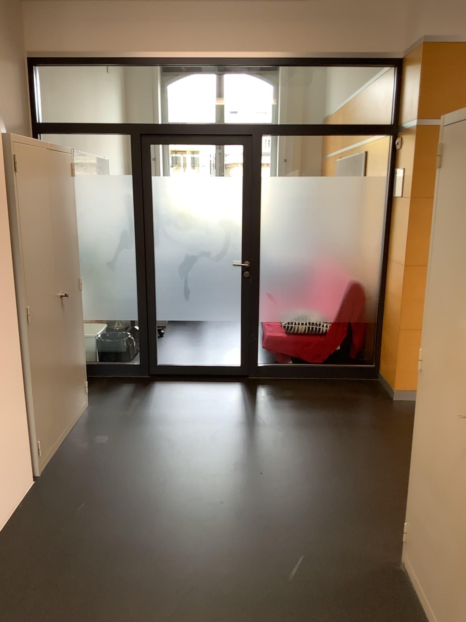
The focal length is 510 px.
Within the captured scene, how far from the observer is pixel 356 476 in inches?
117

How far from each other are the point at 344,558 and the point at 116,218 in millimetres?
3135

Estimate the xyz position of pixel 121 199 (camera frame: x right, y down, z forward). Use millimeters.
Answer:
(-931, -882, 4320)

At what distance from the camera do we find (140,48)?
4.01 m

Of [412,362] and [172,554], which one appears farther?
[412,362]

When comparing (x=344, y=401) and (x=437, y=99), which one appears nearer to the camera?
(x=437, y=99)

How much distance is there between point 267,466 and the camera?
3.09 metres

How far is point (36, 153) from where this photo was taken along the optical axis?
283 centimetres

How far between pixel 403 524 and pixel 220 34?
3.61 meters

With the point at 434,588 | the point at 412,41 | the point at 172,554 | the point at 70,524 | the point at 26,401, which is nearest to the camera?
the point at 434,588

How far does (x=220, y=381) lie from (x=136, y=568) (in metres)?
2.26

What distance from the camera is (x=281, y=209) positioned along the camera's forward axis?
429 cm

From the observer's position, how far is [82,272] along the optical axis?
4.43 meters

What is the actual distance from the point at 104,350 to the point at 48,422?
167 centimetres

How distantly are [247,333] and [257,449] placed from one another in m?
1.39

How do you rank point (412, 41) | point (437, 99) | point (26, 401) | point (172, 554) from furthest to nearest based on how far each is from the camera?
point (412, 41)
point (437, 99)
point (26, 401)
point (172, 554)

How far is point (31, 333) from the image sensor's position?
2807 millimetres

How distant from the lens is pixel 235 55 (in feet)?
13.3

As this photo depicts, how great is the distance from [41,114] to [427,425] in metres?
4.06

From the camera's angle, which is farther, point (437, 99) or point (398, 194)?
point (398, 194)

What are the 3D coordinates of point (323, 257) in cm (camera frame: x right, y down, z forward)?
(77, -40, 438)

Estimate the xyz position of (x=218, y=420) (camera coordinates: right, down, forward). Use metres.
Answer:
(-0.10, 0.84, 3.73)

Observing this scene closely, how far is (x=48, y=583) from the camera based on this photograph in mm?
2152
